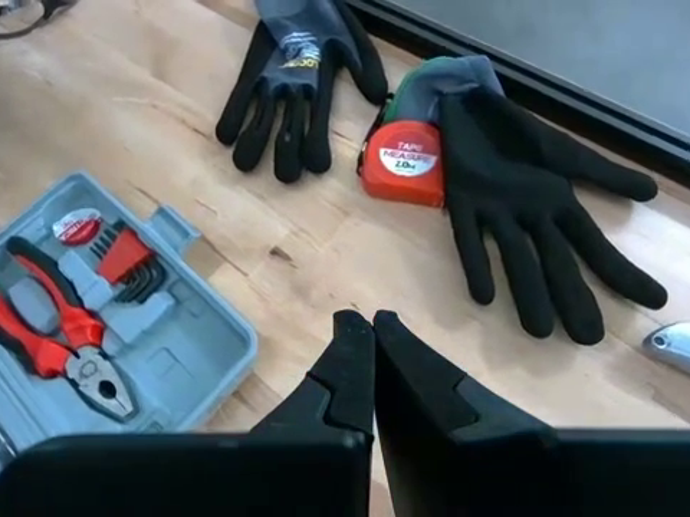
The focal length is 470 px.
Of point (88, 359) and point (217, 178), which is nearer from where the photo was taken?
point (88, 359)

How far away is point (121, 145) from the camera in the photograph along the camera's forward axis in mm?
372

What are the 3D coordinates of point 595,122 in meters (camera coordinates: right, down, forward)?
(0.175, -0.095, 0.330)

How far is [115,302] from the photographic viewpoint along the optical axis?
30.3cm

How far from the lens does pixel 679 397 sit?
0.266 meters

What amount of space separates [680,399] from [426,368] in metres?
0.264

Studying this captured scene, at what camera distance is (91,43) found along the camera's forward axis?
424 mm

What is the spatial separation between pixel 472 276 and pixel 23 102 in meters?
0.408

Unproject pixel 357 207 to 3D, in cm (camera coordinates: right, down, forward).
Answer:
(0.8, -3.6, 33.2)

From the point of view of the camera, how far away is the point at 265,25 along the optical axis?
39.9cm

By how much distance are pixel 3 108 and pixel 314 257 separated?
321 mm

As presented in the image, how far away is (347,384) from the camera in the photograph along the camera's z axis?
7.0cm

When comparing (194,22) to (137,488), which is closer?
(137,488)

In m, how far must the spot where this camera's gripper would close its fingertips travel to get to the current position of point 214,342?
0.204

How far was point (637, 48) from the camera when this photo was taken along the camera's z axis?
367 mm

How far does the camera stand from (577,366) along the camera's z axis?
0.276 metres

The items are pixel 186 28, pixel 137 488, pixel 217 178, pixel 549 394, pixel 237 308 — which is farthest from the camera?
pixel 186 28

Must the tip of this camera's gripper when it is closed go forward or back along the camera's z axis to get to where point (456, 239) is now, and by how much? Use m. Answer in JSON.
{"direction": "forward", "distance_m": 0.187}

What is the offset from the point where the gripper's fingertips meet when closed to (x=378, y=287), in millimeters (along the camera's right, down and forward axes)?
(15, 0, 197)

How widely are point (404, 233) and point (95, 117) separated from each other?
0.920ft

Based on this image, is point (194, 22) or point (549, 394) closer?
point (549, 394)

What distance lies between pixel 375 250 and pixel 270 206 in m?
0.084

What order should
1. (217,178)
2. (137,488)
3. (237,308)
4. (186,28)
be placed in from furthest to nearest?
(186,28) → (217,178) → (237,308) → (137,488)

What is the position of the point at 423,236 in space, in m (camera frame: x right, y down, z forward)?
(0.053, -0.015, 0.319)

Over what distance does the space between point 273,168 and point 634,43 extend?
11.76 inches

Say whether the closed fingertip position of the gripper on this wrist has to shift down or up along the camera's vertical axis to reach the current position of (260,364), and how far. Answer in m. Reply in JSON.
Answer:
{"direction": "down", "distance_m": 0.048}

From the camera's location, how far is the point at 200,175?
35.4 cm
